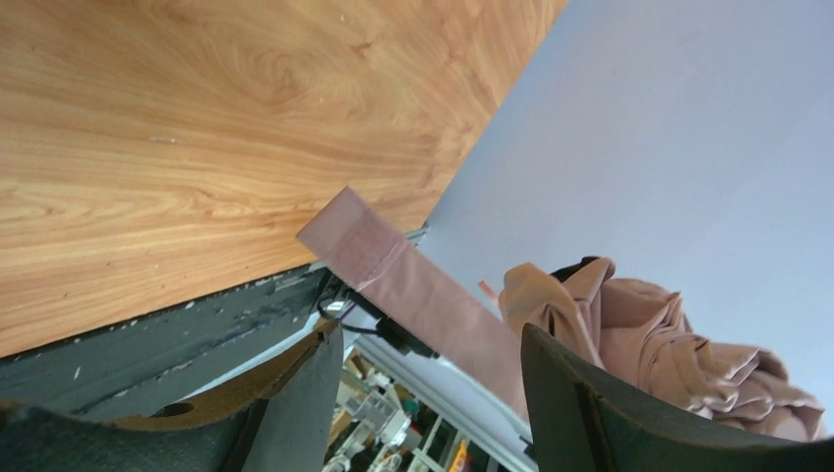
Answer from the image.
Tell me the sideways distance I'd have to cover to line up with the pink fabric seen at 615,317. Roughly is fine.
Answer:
Roughly 11cm to the right for the pink fabric seen at 615,317.
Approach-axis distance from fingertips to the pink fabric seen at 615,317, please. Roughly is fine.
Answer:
About 4cm.
